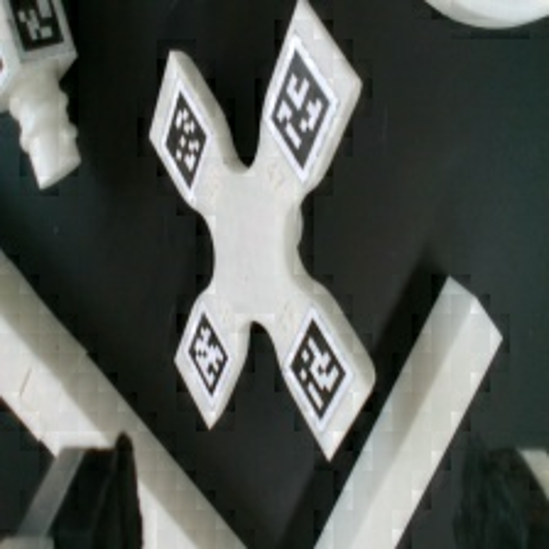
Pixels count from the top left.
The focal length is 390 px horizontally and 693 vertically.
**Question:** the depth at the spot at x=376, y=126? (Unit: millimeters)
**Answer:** 217 millimeters

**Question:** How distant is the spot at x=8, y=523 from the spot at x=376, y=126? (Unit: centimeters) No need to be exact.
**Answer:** 25 centimeters

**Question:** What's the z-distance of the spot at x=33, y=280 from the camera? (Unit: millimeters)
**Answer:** 219 millimeters

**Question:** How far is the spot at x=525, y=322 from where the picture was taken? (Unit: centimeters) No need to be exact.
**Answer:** 23 centimeters

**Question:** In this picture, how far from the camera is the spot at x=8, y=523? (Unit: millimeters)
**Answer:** 232 millimeters

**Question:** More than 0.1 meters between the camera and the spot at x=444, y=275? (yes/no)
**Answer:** yes

